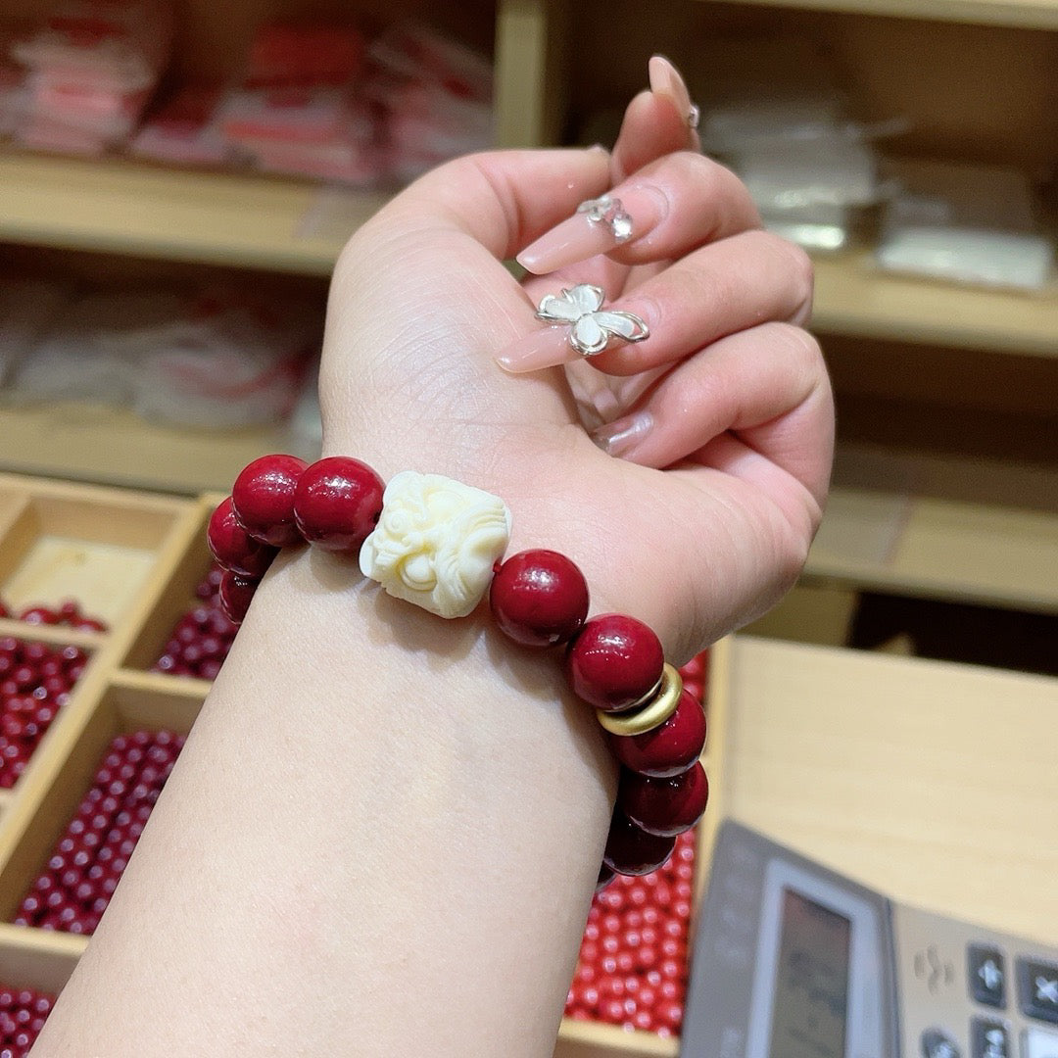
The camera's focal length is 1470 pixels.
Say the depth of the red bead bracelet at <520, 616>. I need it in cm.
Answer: 19.4cm
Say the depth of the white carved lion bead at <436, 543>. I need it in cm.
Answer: 19.3cm
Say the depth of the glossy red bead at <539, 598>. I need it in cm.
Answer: 19.4cm
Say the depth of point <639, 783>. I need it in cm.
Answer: 21.0cm
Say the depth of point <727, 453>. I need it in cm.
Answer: 26.0cm
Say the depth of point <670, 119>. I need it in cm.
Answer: 25.3cm
